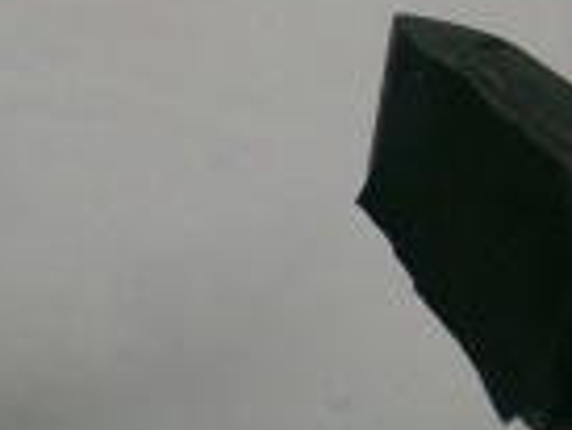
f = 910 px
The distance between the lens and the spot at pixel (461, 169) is 4 in.
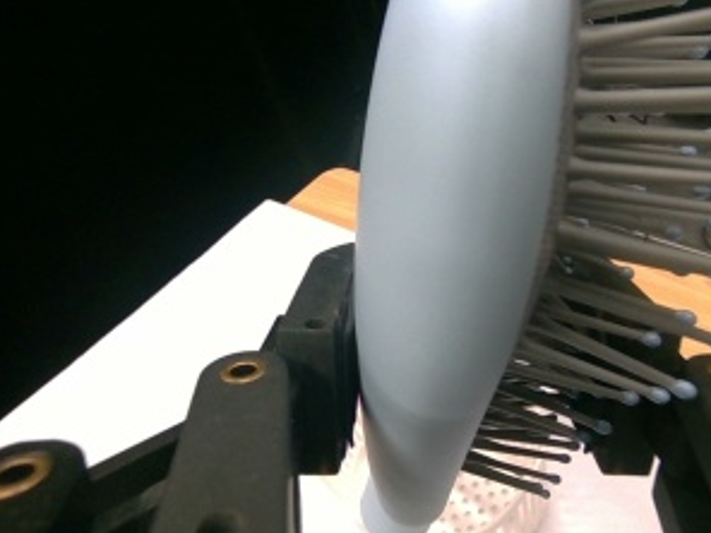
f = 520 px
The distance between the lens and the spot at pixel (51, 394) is 20 in.
